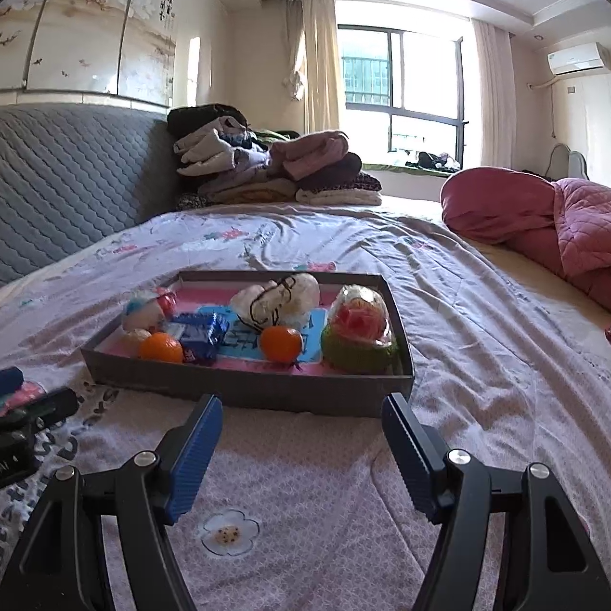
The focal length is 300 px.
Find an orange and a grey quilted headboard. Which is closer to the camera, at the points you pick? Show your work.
Orange: pixel (279, 342), depth ~ 25.1 cm
Grey quilted headboard: pixel (89, 162), depth ~ 72.0 cm
Depths: 25.1 < 72.0
Closer to the camera: orange
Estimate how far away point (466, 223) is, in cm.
73.7
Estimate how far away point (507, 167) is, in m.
2.107
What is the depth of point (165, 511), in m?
0.058
